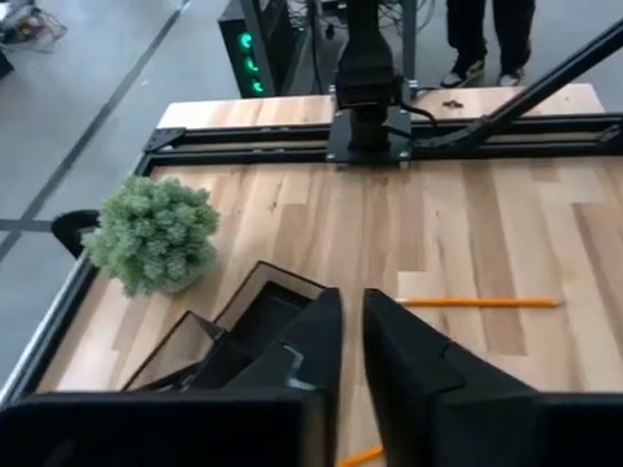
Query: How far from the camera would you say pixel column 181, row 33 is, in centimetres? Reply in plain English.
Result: In this image, the depth of pixel column 181, row 33 is roughly 323.8cm.
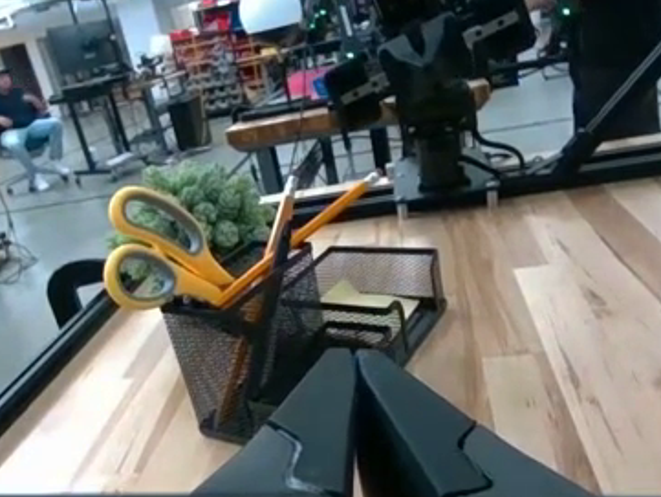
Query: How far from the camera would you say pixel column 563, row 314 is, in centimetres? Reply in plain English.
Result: In this image, the depth of pixel column 563, row 314 is roughly 45.4cm.
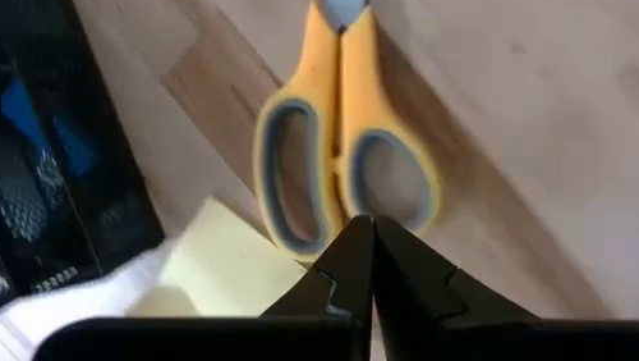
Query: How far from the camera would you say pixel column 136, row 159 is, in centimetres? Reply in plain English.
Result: In this image, the depth of pixel column 136, row 159 is roughly 20.1cm.
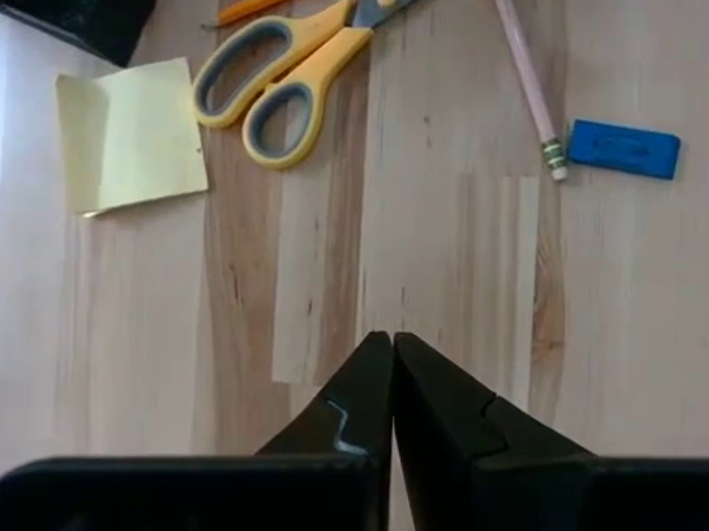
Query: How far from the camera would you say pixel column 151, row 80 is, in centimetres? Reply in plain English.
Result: In this image, the depth of pixel column 151, row 80 is roughly 28.2cm.
